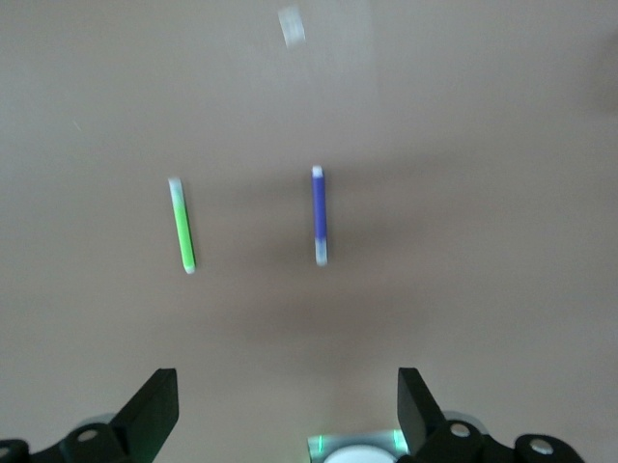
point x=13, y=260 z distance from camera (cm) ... 55.5
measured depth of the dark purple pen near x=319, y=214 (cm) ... 50.6
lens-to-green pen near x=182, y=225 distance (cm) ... 51.9
